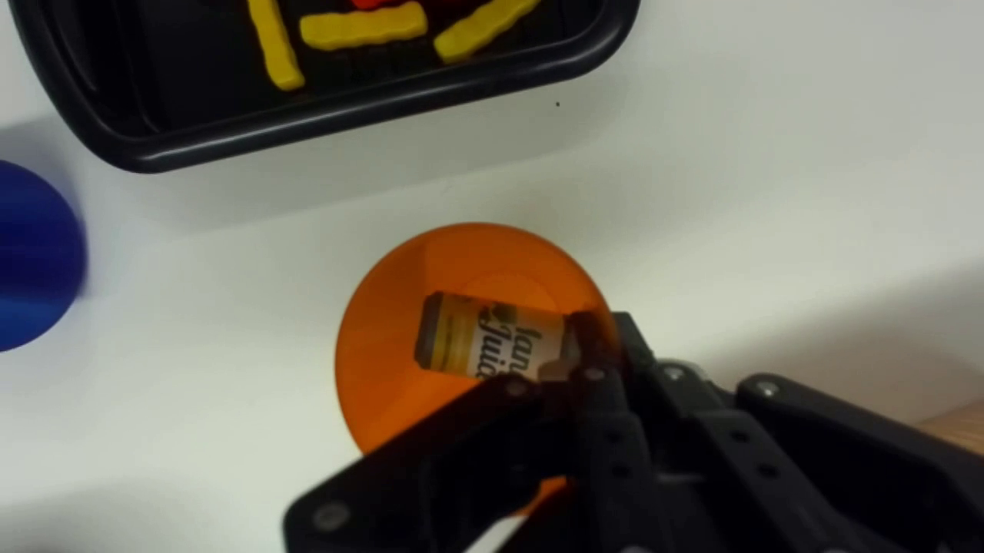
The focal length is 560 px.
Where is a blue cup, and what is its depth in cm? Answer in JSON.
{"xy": [42, 243], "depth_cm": 25.8}
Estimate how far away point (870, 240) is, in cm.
24.8
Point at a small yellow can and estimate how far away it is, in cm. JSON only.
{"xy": [487, 339], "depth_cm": 16.3}
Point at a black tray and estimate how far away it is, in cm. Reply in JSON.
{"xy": [169, 100], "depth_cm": 25.1}
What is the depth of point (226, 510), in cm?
27.4
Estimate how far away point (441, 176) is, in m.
0.252
